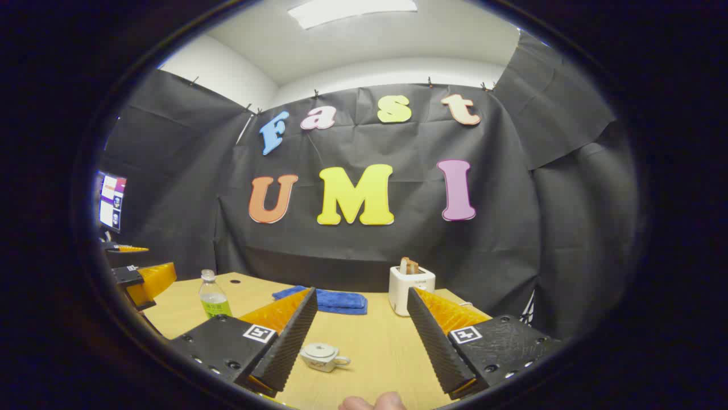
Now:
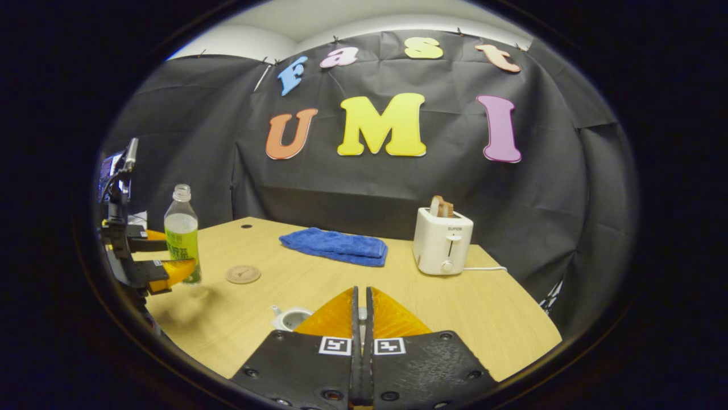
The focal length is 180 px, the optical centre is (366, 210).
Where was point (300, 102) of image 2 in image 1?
[281, 165]
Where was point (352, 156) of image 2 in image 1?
[330, 225]
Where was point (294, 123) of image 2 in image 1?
[276, 188]
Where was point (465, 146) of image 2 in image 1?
[426, 211]
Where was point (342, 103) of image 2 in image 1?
[320, 173]
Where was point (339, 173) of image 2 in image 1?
[320, 240]
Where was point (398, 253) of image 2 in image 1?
[377, 303]
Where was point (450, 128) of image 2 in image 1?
[414, 196]
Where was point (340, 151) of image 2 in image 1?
[319, 220]
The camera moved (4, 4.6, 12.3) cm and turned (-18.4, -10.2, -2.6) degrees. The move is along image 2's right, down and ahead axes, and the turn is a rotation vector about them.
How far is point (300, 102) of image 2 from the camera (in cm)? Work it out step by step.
Same point in image 1: (281, 165)
Lens distortion: too large to triangulate
Estimated depth: about 73.9 cm
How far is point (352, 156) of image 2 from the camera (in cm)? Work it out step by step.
Same point in image 1: (330, 225)
Lens distortion: too large to triangulate
Estimated depth: about 67.7 cm
